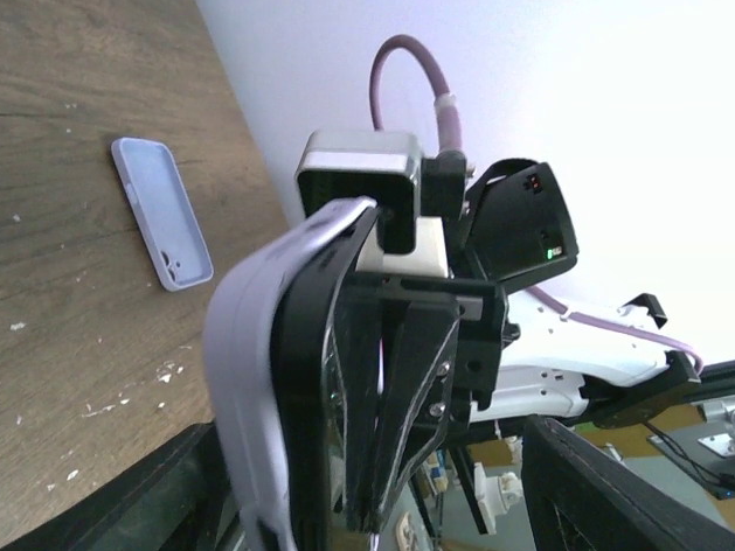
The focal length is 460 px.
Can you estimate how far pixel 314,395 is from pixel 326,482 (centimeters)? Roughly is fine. 2 cm.
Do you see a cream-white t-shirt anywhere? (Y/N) N.
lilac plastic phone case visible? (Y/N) Y.
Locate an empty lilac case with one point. 163,213
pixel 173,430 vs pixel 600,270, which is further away Pixel 600,270.
